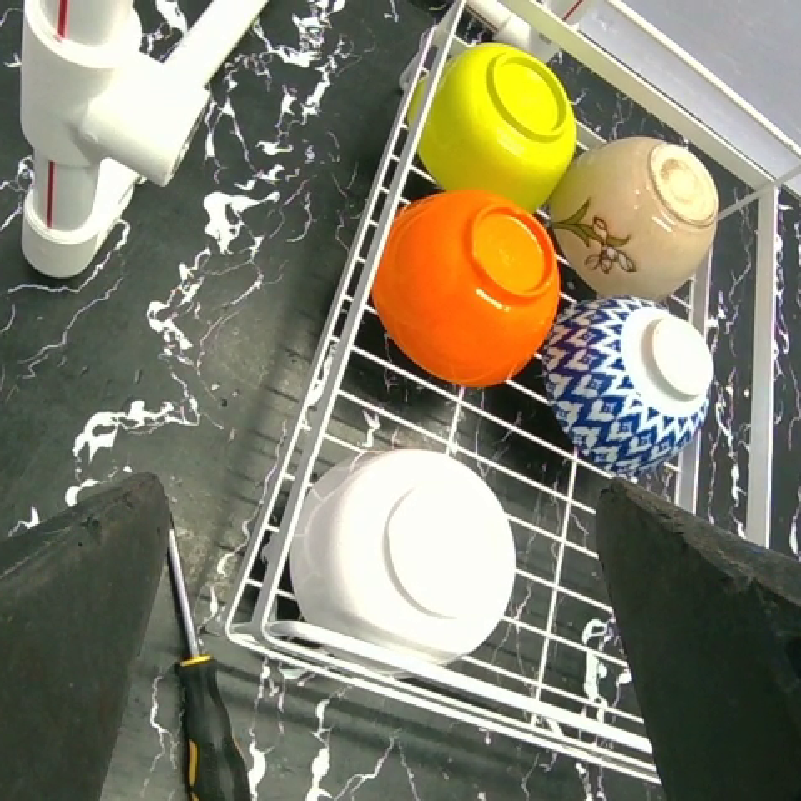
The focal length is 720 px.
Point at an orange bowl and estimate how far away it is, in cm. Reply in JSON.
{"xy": [464, 276], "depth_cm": 36.6}
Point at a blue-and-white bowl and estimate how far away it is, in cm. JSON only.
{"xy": [626, 357], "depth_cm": 41.0}
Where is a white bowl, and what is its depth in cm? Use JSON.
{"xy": [401, 546], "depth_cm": 30.3}
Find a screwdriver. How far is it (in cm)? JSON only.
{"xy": [214, 755], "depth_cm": 31.8}
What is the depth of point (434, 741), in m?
0.389
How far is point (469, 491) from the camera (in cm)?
33.4
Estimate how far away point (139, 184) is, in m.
0.403
